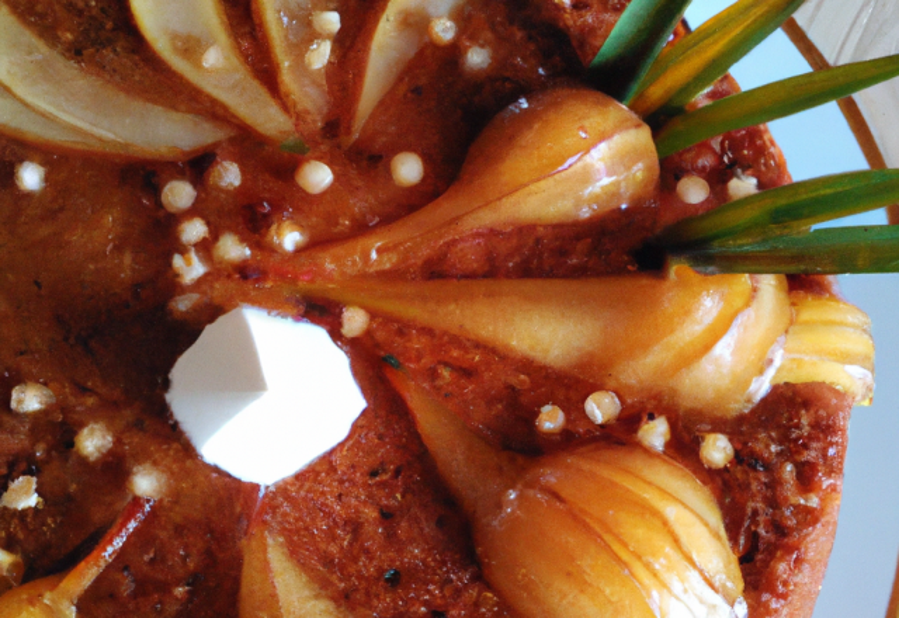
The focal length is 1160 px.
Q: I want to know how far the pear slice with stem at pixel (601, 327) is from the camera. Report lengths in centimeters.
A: 23.7 cm
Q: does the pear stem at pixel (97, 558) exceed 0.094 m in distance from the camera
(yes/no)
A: Yes
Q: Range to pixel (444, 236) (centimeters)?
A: 23.9 cm
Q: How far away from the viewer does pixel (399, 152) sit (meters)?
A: 0.248 m
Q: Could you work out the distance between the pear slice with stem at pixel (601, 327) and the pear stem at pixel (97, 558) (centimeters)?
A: 11.2 cm
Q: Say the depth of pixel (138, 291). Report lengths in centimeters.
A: 24.2 cm
